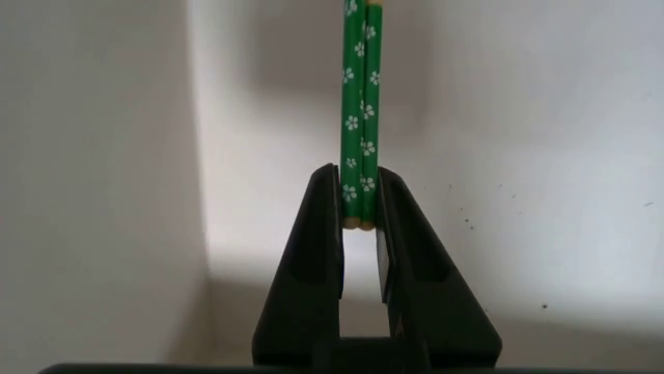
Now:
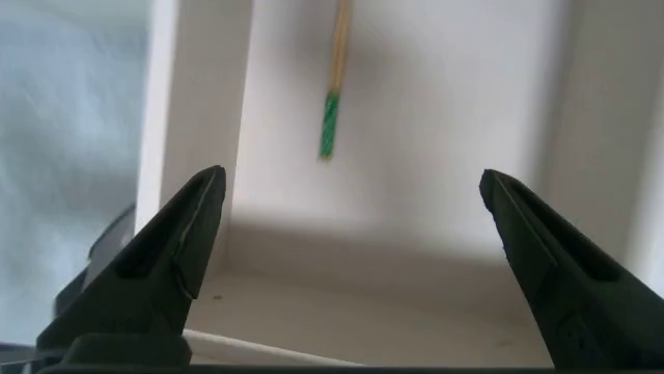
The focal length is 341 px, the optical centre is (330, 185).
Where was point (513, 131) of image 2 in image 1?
out of view
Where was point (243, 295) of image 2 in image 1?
out of view
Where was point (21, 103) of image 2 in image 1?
out of view
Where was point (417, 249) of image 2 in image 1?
[542, 316]
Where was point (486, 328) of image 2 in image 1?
out of view
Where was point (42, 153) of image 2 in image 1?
out of view
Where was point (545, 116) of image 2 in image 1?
out of view
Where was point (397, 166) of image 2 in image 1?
[507, 167]
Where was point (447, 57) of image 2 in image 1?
out of view
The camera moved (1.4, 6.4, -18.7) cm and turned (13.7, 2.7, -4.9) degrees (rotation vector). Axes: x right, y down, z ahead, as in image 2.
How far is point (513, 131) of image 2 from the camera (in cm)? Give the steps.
Same point in image 1: out of view, so can't triangulate
Estimated depth ~ 36.6 cm
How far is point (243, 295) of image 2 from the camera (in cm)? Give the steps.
Same point in image 1: out of view, so can't triangulate
Estimated depth ~ 31.3 cm
